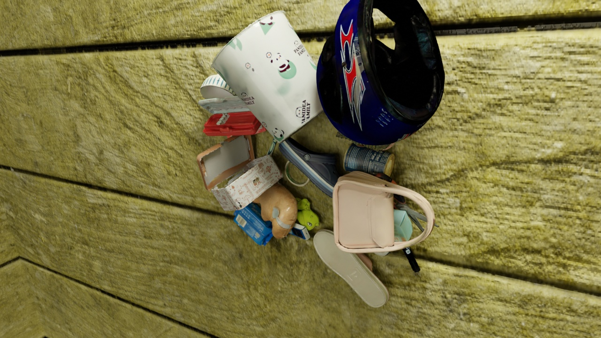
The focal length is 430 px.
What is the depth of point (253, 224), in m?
1.352
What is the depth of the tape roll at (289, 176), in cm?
124.9
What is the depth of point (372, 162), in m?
1.047
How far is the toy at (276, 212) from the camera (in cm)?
129.3
